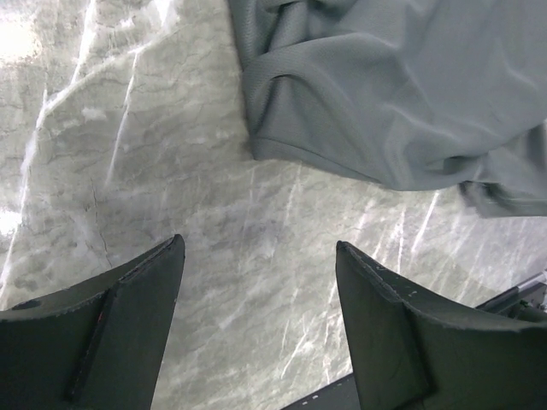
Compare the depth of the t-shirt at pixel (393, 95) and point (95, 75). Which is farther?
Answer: the t-shirt at pixel (393, 95)
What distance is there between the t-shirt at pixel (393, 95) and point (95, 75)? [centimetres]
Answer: roughly 18.6 cm
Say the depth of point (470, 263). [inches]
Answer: roughly 14.4 in
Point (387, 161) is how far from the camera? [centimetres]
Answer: roughly 22.3 cm
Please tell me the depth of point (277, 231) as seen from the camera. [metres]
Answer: roughly 0.209 m
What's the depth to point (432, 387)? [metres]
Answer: roughly 0.064 m
